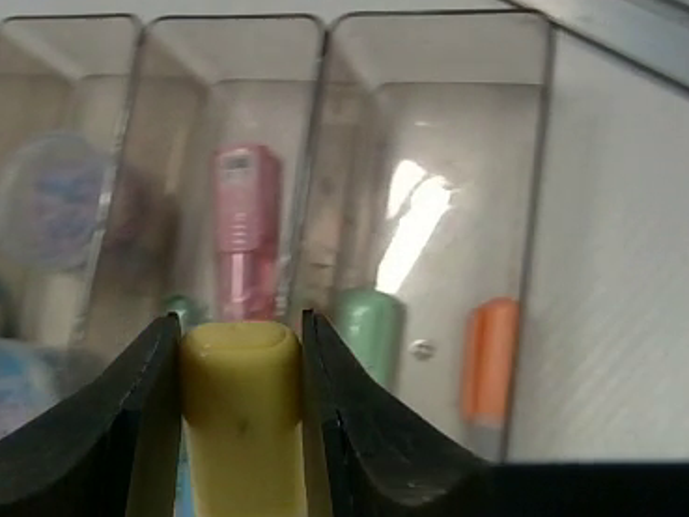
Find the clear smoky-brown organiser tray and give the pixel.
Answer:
[434, 47]

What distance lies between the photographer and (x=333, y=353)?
0.12 m

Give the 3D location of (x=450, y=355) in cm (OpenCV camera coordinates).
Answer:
(4.0, 3.7, 29.0)

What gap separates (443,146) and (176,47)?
0.12 meters

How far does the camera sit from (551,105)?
0.979ft

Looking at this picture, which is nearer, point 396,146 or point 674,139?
point 674,139

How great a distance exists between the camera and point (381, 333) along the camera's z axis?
0.30 m

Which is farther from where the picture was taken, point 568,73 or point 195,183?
point 195,183

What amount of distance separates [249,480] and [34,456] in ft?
0.21

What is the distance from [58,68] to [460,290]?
0.22 meters

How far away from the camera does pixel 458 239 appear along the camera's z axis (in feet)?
0.98

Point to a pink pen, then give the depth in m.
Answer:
(249, 236), 0.308 m

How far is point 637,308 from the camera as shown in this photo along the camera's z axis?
27.8 centimetres

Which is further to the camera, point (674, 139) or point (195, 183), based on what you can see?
point (195, 183)

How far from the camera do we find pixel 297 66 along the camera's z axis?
312mm

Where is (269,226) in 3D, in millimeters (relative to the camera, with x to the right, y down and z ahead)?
(-32, -13, 310)

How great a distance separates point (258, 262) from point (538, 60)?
0.14m

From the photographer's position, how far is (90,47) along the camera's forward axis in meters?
0.33

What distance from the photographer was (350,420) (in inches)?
3.66
